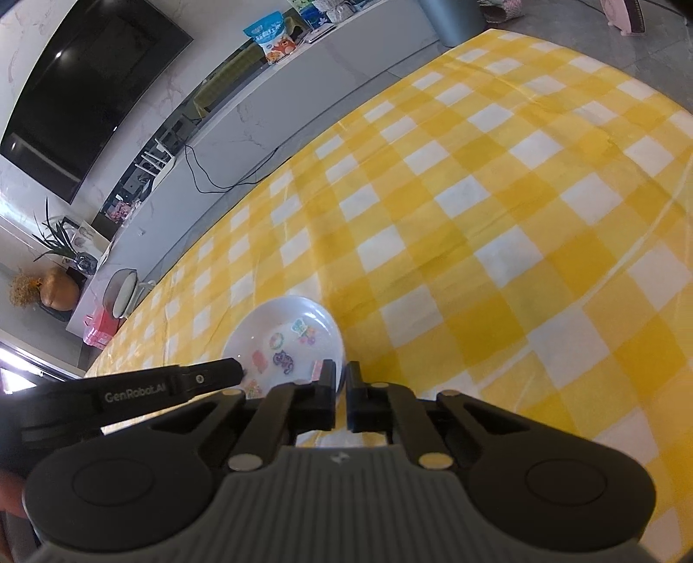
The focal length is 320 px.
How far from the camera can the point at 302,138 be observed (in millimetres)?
1275

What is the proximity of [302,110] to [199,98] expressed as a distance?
1.847 feet

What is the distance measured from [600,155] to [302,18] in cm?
156.4

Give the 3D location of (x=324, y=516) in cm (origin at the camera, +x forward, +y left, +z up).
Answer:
(4.2, 0.3, -3.5)

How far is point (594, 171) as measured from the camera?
0.136m

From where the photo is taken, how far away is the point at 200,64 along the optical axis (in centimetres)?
116.4

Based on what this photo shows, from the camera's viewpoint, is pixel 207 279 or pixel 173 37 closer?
pixel 207 279

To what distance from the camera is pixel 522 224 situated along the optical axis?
0.154 metres

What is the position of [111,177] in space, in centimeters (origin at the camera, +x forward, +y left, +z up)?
(143.0, 130.9, 65.2)

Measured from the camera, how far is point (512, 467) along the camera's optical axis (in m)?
0.051

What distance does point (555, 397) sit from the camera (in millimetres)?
111

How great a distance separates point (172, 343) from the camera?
0.318 meters

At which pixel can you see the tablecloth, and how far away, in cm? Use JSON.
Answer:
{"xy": [497, 216], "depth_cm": 16.5}

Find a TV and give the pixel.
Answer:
[87, 82]

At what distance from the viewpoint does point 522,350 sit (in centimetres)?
12.9

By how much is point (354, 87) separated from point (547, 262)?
141.1 centimetres

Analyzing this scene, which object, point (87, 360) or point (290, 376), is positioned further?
point (87, 360)

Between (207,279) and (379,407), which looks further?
(207,279)

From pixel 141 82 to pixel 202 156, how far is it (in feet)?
1.720
